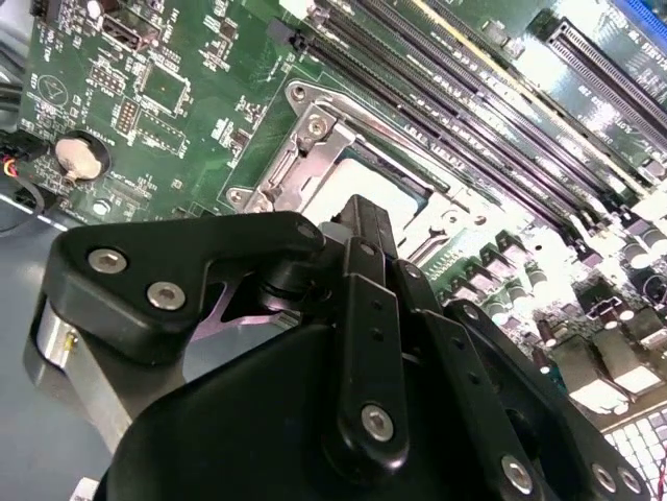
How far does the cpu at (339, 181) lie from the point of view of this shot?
Roughly 172 mm.

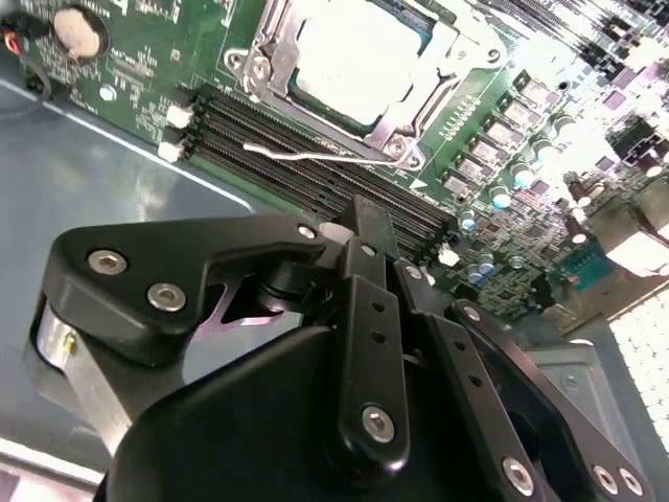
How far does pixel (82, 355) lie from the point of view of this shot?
Roughly 70 mm.

